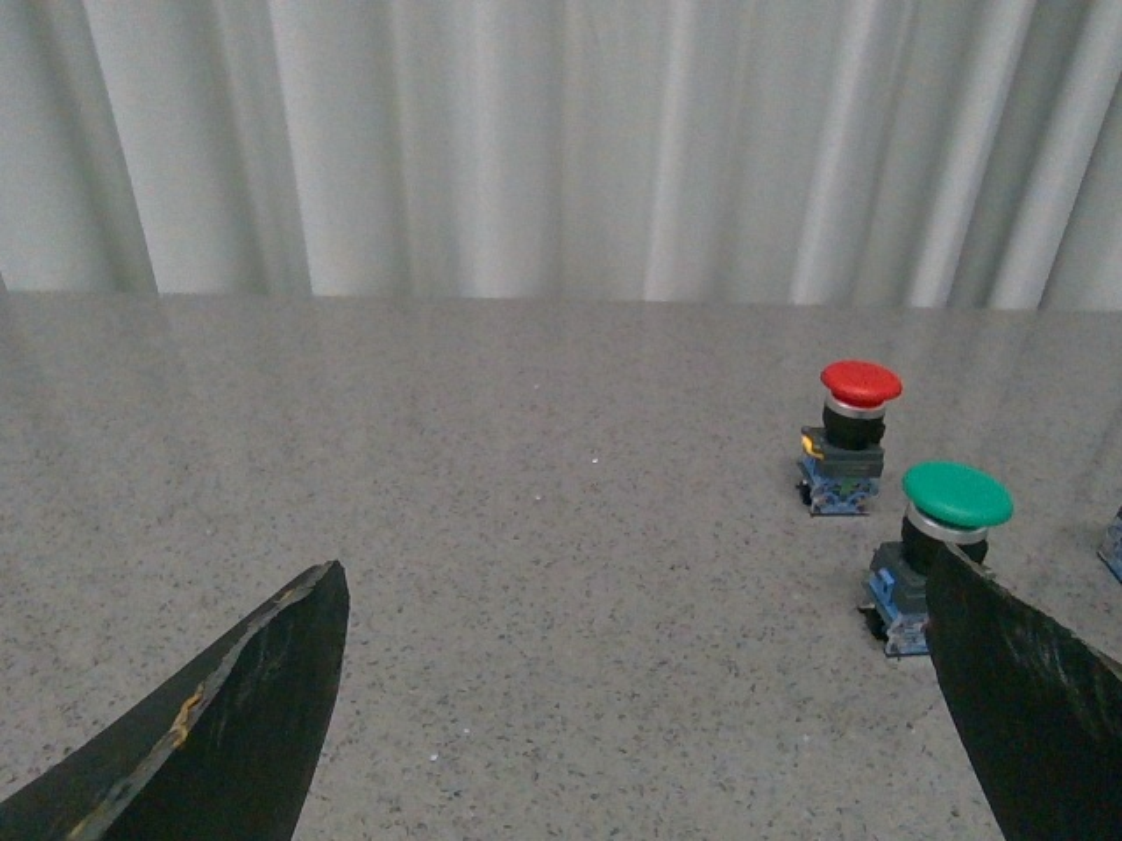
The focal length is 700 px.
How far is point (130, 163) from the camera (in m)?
0.616
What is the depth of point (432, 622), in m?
0.302
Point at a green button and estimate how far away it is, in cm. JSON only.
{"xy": [956, 494], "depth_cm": 26.3}
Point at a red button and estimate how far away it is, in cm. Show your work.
Position in the image: (859, 384)
Opposite edges: (820, 380), (902, 389)
Apparent size = sqrt((902 - 820)^2 + (389 - 380)^2) = 82 px
Physical size: about 3.8 cm
Depth = focal length * physical size / apparent size = 700 * 3.8 / 82 = 32.4 cm
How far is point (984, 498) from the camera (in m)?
0.260
